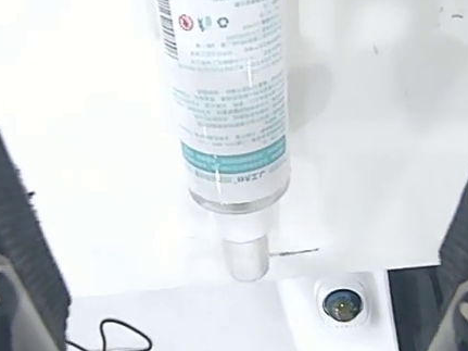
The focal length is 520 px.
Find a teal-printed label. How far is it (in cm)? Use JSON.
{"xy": [247, 162], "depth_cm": 17.2}
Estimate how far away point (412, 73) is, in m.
0.192
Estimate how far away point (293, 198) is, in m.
0.229
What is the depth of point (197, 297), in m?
1.200
